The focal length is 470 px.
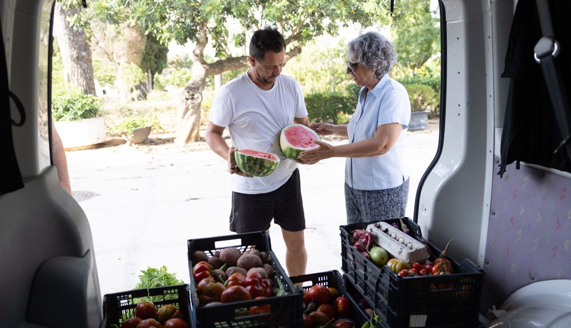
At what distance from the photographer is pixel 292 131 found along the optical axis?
11.5 ft

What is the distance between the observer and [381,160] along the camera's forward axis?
3.35m

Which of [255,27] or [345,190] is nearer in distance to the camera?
[345,190]

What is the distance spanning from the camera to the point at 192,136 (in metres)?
14.9

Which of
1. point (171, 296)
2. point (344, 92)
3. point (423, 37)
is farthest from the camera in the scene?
point (423, 37)

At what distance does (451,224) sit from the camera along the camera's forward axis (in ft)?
8.65

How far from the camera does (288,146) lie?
3359mm

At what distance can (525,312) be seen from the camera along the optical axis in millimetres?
2094

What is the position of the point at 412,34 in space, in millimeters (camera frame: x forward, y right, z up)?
(21781, 5845, 5951)

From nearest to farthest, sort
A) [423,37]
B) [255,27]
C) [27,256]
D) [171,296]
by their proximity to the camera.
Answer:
[27,256] < [171,296] < [255,27] < [423,37]

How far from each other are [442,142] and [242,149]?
1.40m

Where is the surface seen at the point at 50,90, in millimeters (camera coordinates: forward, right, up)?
(2422, -1202, 378)

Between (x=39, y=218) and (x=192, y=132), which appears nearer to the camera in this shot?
(x=39, y=218)

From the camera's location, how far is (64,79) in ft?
53.2

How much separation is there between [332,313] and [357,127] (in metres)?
1.42

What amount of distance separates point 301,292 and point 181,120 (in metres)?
13.2

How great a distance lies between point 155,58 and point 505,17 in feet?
69.4

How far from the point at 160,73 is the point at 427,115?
12626 mm

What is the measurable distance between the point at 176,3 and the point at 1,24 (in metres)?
11.4

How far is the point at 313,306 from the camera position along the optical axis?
2.52 meters

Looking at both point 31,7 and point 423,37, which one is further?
point 423,37

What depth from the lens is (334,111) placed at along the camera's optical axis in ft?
54.5

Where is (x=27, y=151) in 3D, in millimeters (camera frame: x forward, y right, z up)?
(2143, -1169, 56)
